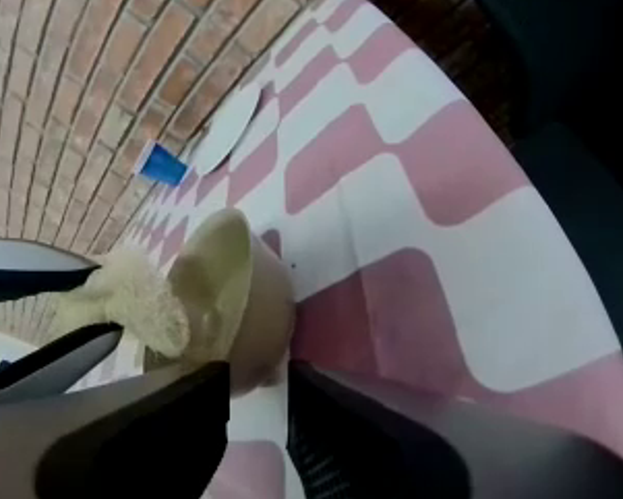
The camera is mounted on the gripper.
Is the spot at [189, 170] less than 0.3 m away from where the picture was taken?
No
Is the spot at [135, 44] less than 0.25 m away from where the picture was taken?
No
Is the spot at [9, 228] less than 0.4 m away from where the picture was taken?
No
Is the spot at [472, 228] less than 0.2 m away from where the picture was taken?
Yes
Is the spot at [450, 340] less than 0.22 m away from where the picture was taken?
Yes
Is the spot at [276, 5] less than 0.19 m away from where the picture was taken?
No
